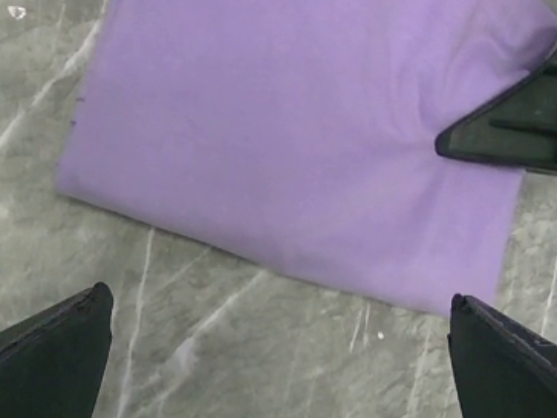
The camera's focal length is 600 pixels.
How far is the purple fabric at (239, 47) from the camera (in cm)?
35.0
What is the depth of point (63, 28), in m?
0.281
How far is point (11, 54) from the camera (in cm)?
27.0
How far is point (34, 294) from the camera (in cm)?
27.1
